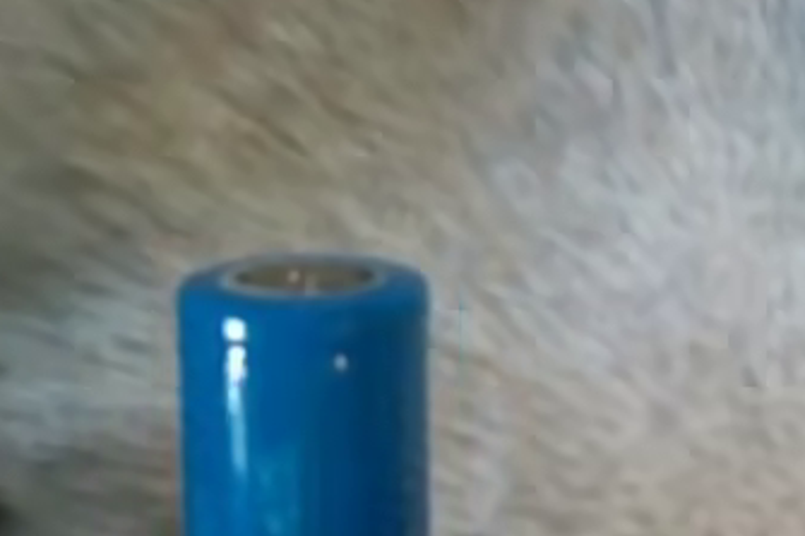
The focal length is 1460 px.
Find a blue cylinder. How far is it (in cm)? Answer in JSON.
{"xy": [301, 344], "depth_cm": 7.6}
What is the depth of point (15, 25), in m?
0.14
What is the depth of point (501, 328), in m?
0.15
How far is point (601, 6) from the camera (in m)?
0.14
